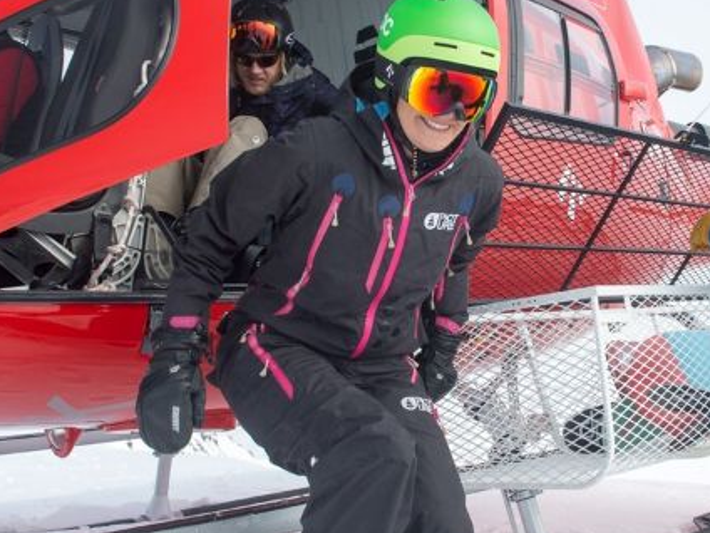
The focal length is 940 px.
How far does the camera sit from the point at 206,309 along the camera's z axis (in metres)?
2.15

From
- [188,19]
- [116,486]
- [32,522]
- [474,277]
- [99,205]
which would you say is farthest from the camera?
[116,486]

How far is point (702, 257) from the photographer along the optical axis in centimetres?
345

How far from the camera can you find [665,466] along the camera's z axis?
6.79 m

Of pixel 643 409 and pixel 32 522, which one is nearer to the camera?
pixel 643 409

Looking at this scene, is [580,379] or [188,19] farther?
[580,379]

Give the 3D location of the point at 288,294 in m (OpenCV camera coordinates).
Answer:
(-0.14, 0.06, 2.12)

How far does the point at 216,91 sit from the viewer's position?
6.41 feet

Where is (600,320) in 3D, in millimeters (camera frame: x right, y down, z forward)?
(669, 150, 2512)

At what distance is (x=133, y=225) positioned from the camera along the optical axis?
249cm

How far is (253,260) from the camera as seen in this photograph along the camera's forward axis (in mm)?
2442

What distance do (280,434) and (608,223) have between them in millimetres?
1504

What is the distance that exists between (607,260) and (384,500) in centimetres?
174

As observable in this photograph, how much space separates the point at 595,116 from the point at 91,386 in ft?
7.18

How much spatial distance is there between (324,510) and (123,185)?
3.65 feet

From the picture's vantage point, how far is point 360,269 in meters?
2.09

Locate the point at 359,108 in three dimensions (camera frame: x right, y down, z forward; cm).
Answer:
(1, -37, 221)

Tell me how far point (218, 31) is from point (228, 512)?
4.18ft

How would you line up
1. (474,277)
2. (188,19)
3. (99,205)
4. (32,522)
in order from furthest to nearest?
(32,522) → (474,277) → (99,205) → (188,19)

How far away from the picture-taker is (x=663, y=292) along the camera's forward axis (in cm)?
272

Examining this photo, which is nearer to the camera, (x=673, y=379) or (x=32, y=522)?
(x=673, y=379)

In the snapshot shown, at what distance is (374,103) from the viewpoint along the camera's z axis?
217cm

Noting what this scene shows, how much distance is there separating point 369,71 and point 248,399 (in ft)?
2.71
